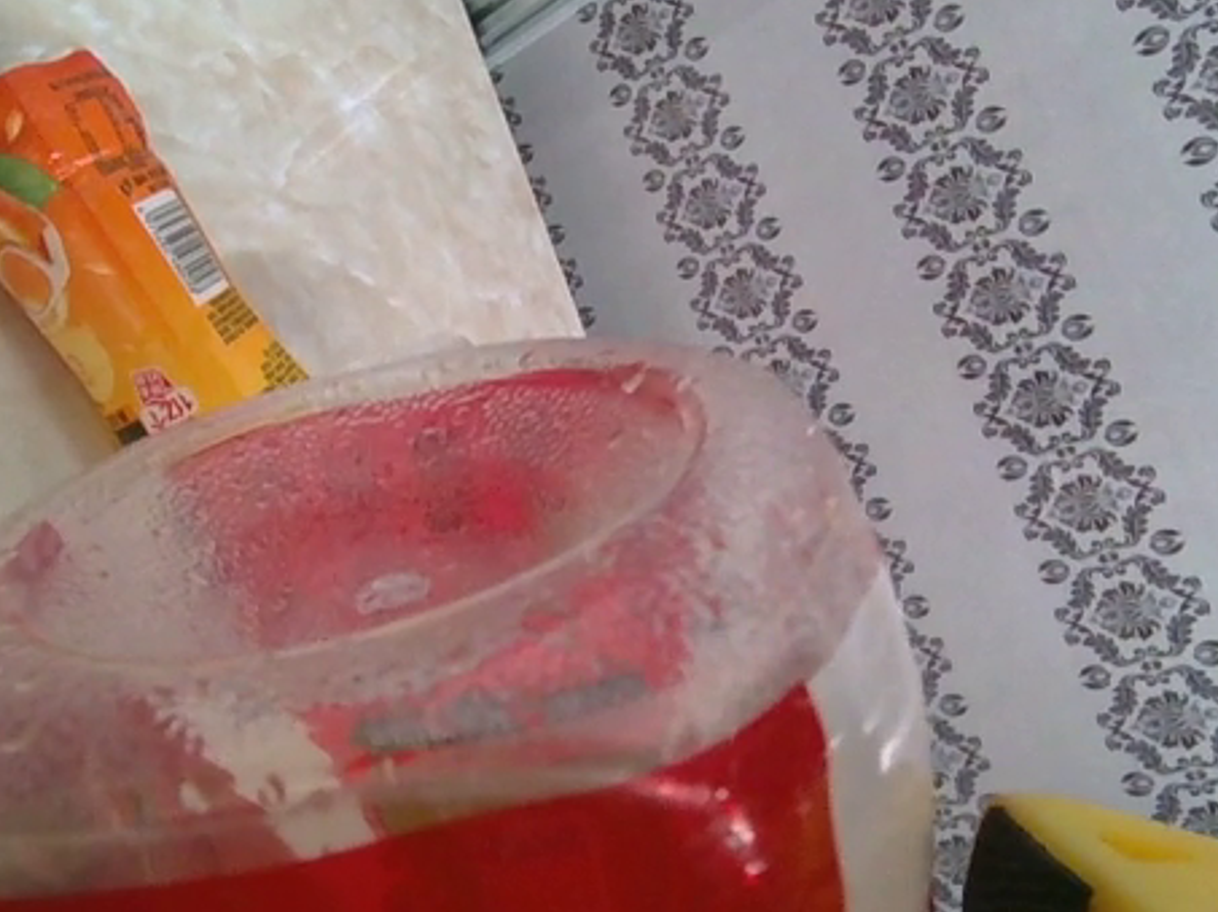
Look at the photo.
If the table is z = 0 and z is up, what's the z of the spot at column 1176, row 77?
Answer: ~31.3 cm.
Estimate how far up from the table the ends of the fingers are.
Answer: ~22.2 cm.
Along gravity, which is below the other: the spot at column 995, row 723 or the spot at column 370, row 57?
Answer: The spot at column 370, row 57.
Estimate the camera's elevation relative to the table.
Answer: ~28.4 cm.
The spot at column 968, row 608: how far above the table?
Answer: ~12.8 cm.
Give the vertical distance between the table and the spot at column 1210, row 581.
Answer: ~24.4 cm.
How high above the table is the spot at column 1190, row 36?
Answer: ~32.4 cm.
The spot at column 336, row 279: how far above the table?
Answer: ~0.0 cm.
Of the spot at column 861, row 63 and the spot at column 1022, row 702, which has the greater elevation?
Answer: The spot at column 861, row 63.
